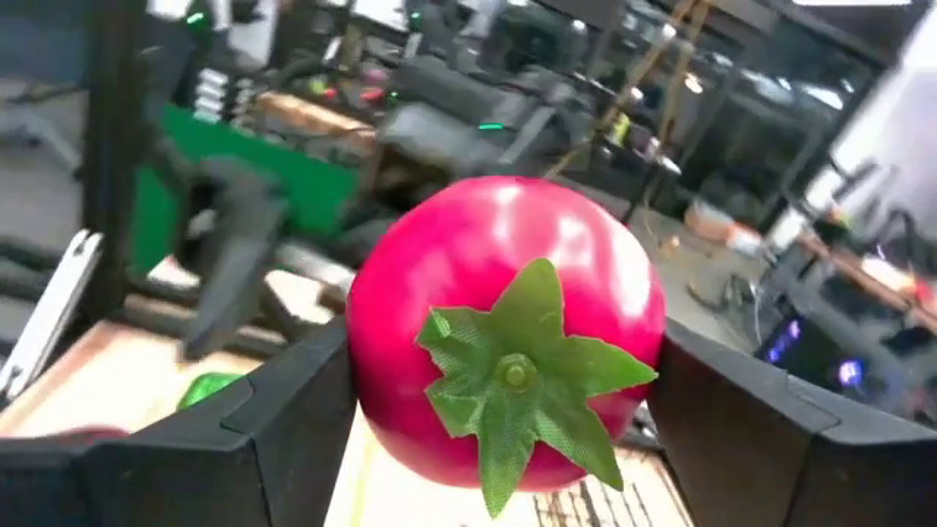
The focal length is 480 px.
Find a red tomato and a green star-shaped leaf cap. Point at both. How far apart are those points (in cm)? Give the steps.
Red tomato: pixel (502, 220), depth: about 8.7 cm
Green star-shaped leaf cap: pixel (524, 372), depth: about 8.2 cm
Difference across the image: about 2.7 cm
Depth difference = 8.7 - 8.2 = 0.5 cm
Distance = sqrt(difference across the image^2 + depth difference^2) = sqrt(2.7^2 + 0.5^2) = 2.7 cm
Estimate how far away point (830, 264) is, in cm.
321.6
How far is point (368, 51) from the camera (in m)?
3.277
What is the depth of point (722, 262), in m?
4.770
